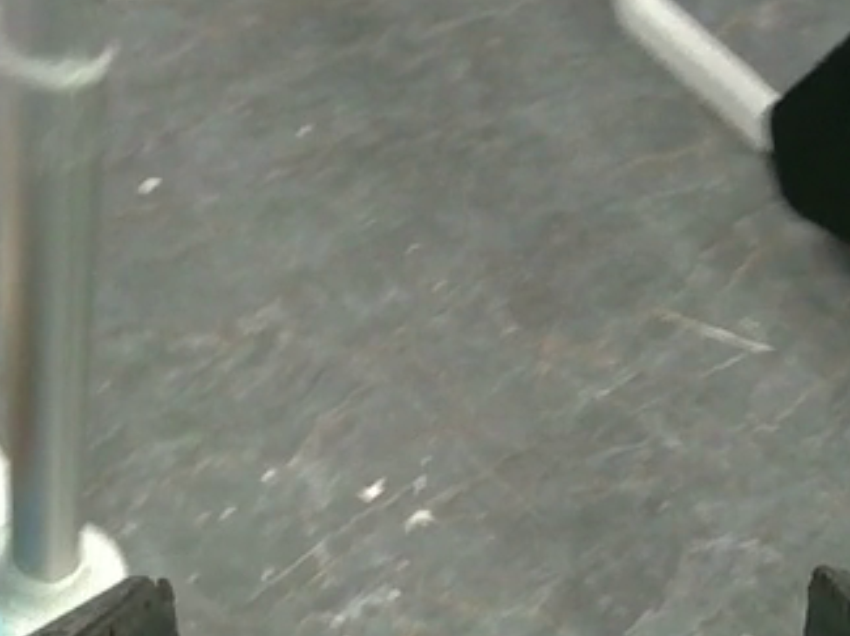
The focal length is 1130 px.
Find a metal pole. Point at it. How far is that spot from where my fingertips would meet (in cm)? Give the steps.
Where the fingertips would meet: pixel (487, 596), depth ≈ 14.9 cm
Metal pole: pixel (48, 43), depth ≈ 22.6 cm
Forward = object depth - fingertip depth = 22.6 - 14.9 = 7.7 cm
Right of the fingertips ≈ -8.9 cm
Down from the fingertips ≈ -10.1 cm
Straight-line distance = sqrt(forward^2 + right^2 + down^2) = sqrt(7.7^2 + (-8.9)^2 + (-10.1)^2) = 15.5 cm
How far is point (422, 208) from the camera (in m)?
0.617
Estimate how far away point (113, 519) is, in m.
0.462
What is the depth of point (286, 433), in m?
0.510
